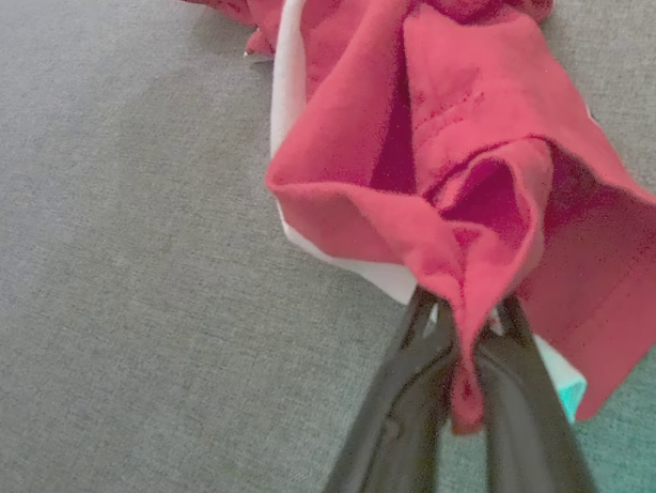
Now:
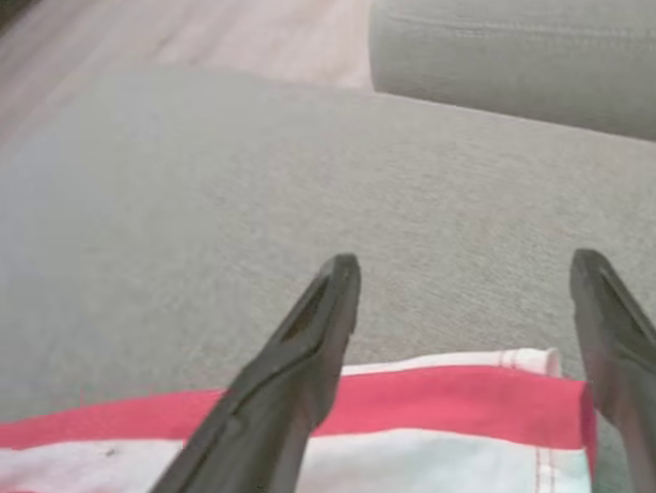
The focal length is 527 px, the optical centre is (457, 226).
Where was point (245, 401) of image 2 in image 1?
on the gripper
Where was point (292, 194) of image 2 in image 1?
out of view
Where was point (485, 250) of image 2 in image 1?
out of view
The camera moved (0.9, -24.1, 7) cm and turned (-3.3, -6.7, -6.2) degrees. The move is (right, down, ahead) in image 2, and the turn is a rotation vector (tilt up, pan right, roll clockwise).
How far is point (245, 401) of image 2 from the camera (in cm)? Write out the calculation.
Match in image 1: it moves with the camera, so can't triangulate
Depth ~ 7.4 cm
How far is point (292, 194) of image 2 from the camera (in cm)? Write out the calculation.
Match in image 1: out of view, so can't triangulate
Depth ~ 30.3 cm
